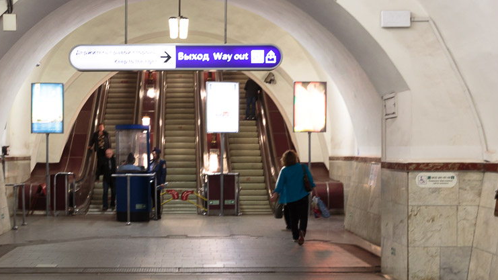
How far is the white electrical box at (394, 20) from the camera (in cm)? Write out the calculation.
Endpoints: (380, 19), (411, 19)
True span ≈ 31.5 cm
Span in the image = 411 − 380 = 31 px
Focal length ≈ 610 px
Distance = focal length × true span ÷ span in the image = 610 × 31.5 ÷ 31 = 619.8 cm
